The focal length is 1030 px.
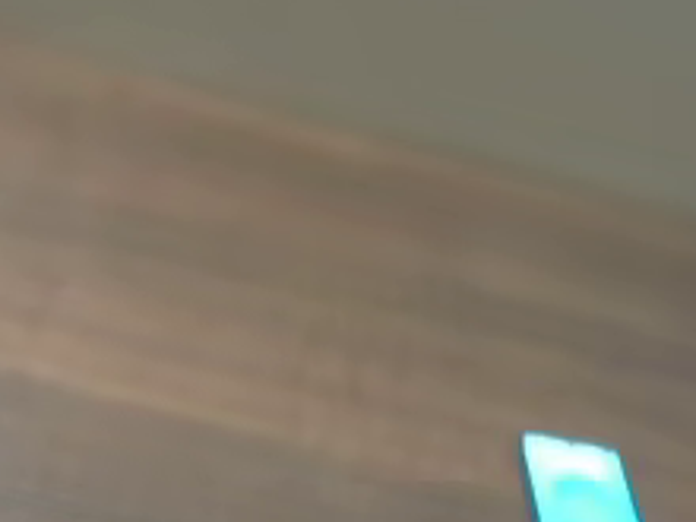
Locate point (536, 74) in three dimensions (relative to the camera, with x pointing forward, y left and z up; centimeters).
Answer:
(86.9, -15.7, 15.7)

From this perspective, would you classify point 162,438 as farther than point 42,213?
No

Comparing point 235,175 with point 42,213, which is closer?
point 42,213

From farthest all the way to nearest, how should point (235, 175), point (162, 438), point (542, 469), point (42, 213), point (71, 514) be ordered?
point (235, 175), point (42, 213), point (542, 469), point (162, 438), point (71, 514)

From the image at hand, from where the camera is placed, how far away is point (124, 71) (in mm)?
866

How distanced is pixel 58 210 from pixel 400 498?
0.996ft

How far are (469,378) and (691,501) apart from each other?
0.518ft

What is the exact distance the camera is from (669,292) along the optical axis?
0.850m

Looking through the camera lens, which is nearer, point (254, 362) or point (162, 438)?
point (162, 438)

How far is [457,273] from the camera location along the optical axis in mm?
781

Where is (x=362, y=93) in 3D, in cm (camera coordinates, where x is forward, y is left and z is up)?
(88.4, -1.1, 14.4)

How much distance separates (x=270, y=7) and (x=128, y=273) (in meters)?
0.285

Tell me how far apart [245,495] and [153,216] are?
0.244m

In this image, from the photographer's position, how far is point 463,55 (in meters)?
0.859

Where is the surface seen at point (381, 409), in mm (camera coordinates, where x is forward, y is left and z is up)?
(642, -20, -92)

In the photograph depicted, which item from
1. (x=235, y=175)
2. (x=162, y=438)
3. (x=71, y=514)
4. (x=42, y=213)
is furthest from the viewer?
(x=235, y=175)

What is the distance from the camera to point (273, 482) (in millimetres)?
571

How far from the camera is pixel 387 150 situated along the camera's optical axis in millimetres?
895

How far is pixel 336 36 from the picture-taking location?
851 millimetres

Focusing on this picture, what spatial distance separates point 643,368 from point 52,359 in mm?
421

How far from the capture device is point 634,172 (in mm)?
926

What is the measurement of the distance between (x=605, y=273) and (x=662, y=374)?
114 millimetres

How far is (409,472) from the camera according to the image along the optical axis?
1.998 ft
